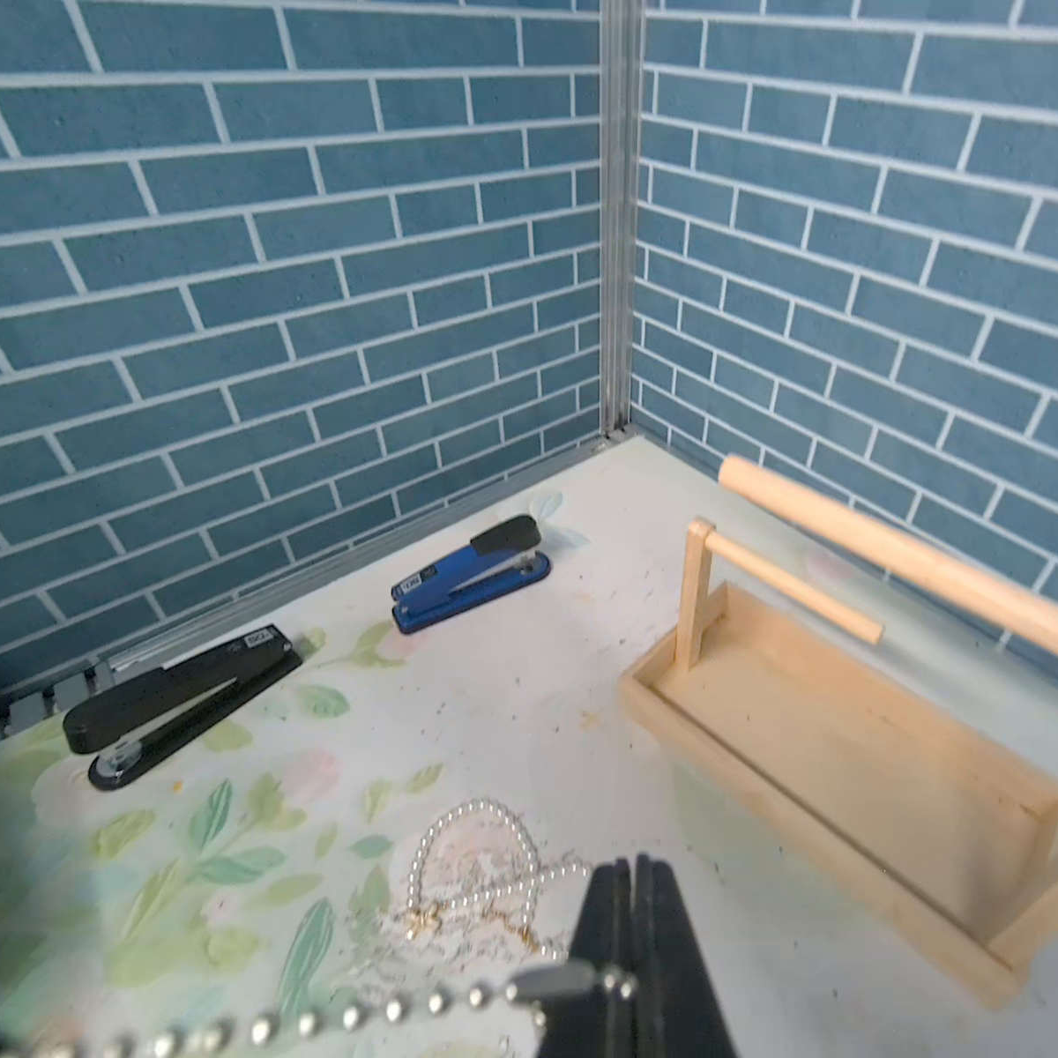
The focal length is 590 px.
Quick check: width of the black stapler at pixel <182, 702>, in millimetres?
Roughly 61 millimetres.
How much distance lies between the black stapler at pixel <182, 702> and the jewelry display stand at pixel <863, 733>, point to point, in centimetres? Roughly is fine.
Roughly 54 centimetres.
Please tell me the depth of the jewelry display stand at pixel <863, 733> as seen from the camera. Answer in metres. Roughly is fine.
Roughly 0.50 metres.
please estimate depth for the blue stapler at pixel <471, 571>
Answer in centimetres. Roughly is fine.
Roughly 57 centimetres.
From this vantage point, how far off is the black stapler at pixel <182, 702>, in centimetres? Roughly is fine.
Roughly 45 centimetres.
